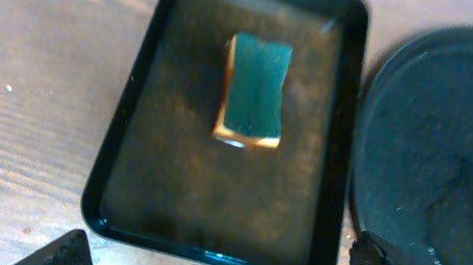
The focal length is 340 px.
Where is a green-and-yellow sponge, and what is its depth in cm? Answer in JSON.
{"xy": [256, 90], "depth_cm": 28.0}
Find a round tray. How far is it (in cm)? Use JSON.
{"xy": [468, 150], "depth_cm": 34.2}
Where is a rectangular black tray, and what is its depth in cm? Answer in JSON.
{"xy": [126, 120], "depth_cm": 27.3}
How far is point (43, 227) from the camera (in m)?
0.25
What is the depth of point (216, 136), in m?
0.28
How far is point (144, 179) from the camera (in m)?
0.27
